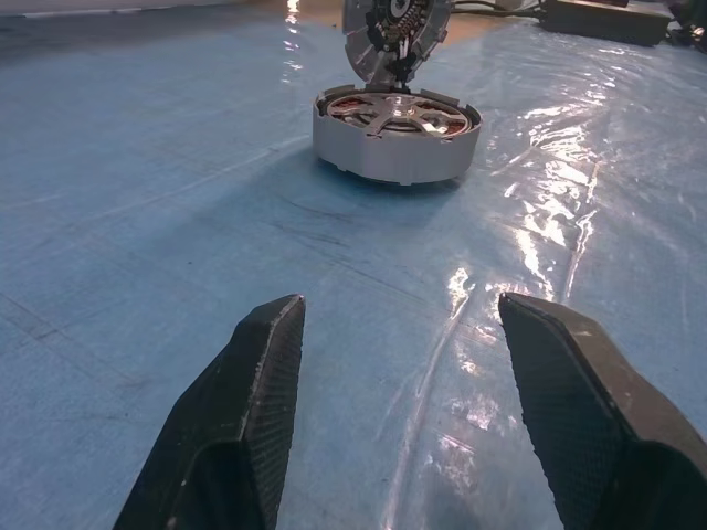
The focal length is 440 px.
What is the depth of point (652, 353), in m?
0.148
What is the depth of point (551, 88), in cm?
43.5
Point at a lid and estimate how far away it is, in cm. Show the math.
Location: (391, 33)
Edges: (346, 44), (435, 44)
Apparent size = 435 - 346 = 89 px
Real size ≈ 5.1 cm
Depth = focal length · real size / apparent size = 440 · 5.1 / 89 = 25.2 cm
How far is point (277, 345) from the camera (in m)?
0.085
